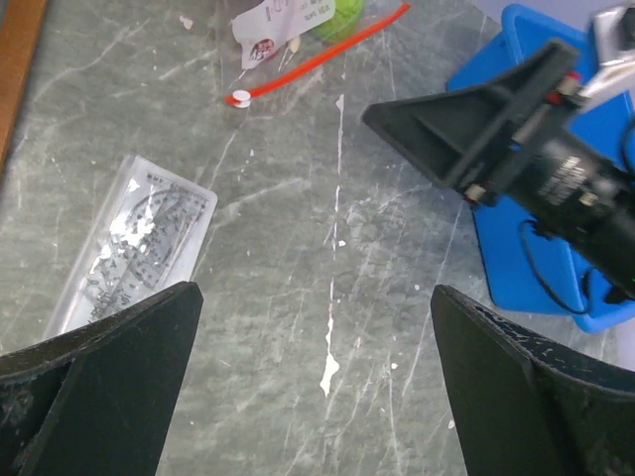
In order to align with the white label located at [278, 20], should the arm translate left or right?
Left
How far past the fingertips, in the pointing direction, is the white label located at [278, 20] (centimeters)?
About 30.7 centimeters
